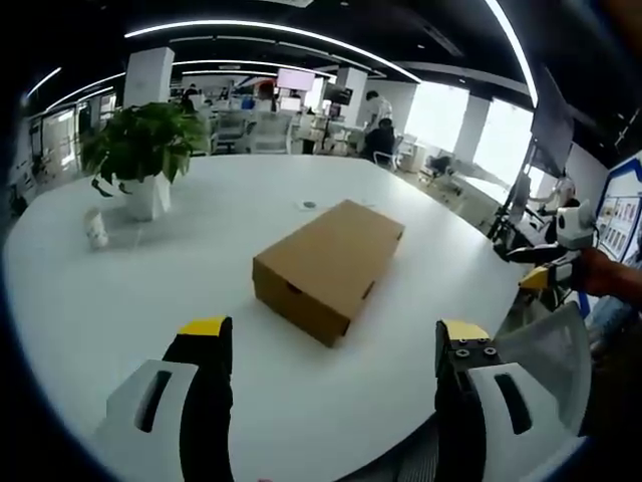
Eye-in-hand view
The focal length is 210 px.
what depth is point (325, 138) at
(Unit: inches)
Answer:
164.8 in
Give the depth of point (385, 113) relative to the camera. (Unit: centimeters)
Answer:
314.3 cm
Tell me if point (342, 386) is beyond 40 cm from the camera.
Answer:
no
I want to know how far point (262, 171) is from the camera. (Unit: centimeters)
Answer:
81.7 cm
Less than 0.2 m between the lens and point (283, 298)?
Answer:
no
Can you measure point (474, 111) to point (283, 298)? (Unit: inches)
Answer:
224.9 in
